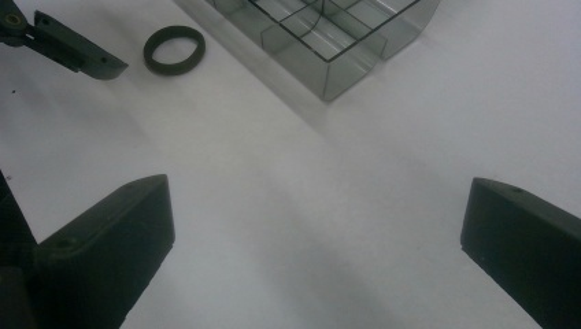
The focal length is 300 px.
Question: Which of the spot at <214, 170> or the spot at <78, 314> is the shorter distance from the camera?
Answer: the spot at <78, 314>

Question: Work out how far the spot at <124, 74> is from the camera's viewpoint. Report lengths in cm.
Answer: about 21.6 cm

Question: For this photo, is the spot at <272, 207> or the spot at <291, 92> closer to the camera?
Answer: the spot at <272, 207>

Question: farther from camera: the spot at <395, 74> or the spot at <229, 173>?
Answer: the spot at <395, 74>

Question: What's the 3D distance the spot at <291, 92> to the spot at <78, 314> in cm?
Answer: about 18.1 cm

